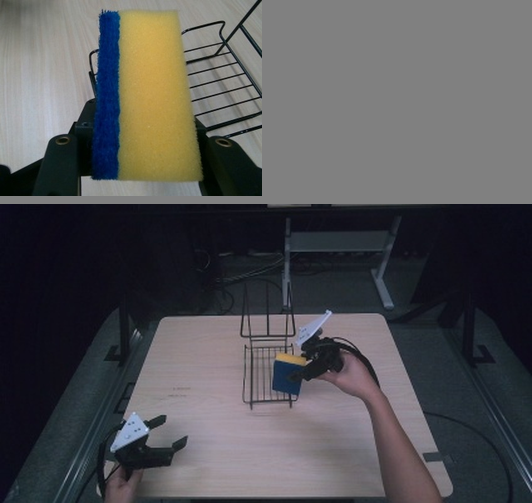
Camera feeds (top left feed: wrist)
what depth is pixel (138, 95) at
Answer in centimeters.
7.1 cm

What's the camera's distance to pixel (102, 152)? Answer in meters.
0.063 m

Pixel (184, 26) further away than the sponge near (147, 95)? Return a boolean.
true

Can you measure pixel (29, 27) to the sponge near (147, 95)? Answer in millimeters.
333 mm

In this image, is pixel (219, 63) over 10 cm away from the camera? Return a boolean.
true

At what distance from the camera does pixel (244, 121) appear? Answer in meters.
0.256 m

